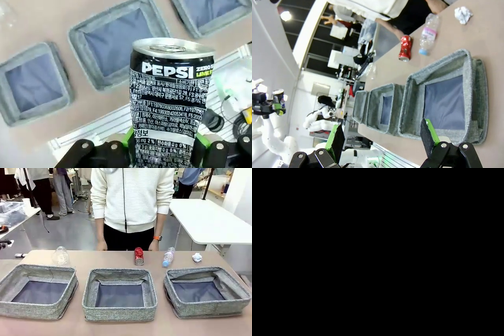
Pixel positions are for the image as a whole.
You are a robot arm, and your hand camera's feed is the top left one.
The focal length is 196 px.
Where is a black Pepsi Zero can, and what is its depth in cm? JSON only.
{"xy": [169, 100], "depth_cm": 10.3}
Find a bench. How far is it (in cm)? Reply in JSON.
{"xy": [55, 2], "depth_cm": 59.8}
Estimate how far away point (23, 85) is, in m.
0.61
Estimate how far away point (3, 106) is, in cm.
56.6
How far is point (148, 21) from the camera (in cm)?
64.6
